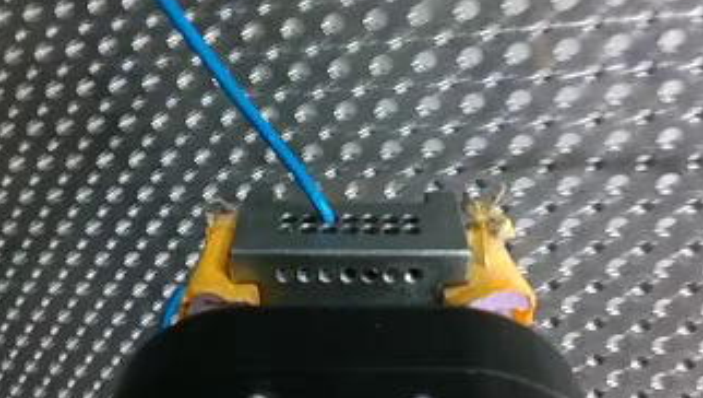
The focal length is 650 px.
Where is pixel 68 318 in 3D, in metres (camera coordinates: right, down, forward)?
(-0.179, 0.075, 0.415)

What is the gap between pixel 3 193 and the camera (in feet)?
1.29

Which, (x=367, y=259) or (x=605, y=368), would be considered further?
(x=605, y=368)

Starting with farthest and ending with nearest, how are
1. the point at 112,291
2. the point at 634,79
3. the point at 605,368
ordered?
the point at 112,291 → the point at 605,368 → the point at 634,79

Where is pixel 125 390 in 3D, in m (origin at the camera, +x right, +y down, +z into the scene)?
(-0.027, 0.023, 0.079)

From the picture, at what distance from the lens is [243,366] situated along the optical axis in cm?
7.8

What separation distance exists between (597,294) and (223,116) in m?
0.20

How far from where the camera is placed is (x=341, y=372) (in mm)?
77

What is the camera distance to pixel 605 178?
29.0 centimetres

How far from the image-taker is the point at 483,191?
0.31 meters

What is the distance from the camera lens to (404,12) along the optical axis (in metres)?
0.29

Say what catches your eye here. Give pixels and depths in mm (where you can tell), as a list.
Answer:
- connector [350, 239]: 120 mm
- blue cable [215, 66]

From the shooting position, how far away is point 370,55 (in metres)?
0.30

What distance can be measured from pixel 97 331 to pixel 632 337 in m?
0.31

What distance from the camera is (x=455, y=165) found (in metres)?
0.31

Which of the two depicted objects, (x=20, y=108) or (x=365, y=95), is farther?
(x=20, y=108)

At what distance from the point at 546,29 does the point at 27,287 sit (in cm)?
34.3

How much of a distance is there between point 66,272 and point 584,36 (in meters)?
0.32
